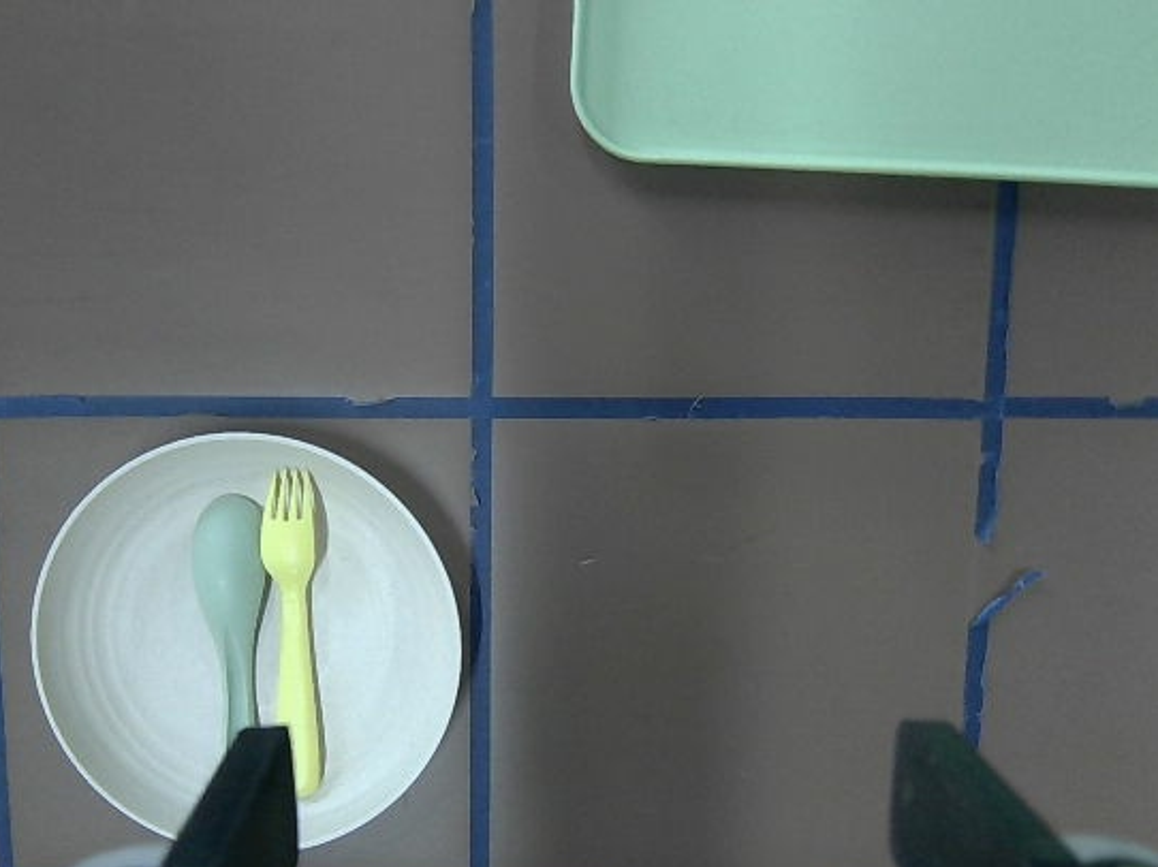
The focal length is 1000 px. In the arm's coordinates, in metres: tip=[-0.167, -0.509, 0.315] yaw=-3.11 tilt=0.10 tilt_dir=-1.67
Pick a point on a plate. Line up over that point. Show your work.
Plate: at (118, 641)
Where the gripper would land: (550, 522)
Offset right in the image ≈ -0.208 m
Offset up in the image ≈ -0.054 m
Image right, in the arm's axes = (cos(yaw), sin(yaw)) = (cos(-3.11), sin(-3.11)) = (-1.000, -0.032)
Image up, in the arm's axes = (-sin(yaw), cos(yaw)) = (0.032, -1.000)
Move = offset right × image right + offset up × image up = -0.208 × (-1.000, -0.032) + (-0.054) × (0.032, -1.000) = (0.206, 0.061) m
Target = tip + move = (-0.167, -0.509) + (0.206, 0.061) = (0.039, -0.448) m
Length of the move = √(0.206² + 0.061²) = 0.215 m
Lined up before the move (within 0.02 m)? 0.215 ≥ 0.02, so no
